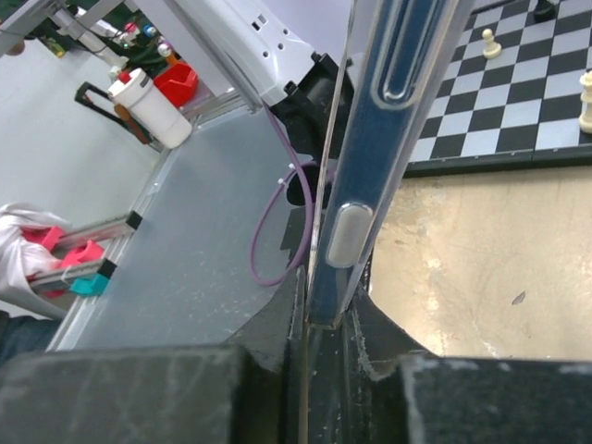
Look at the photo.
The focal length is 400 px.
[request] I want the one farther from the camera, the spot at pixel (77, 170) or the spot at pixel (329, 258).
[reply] spot at pixel (77, 170)
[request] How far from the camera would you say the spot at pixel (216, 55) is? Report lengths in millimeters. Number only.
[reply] 750
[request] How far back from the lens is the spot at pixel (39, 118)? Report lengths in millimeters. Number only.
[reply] 2612
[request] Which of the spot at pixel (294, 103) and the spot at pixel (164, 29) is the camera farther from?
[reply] spot at pixel (164, 29)
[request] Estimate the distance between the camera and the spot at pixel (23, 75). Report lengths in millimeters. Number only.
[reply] 2578
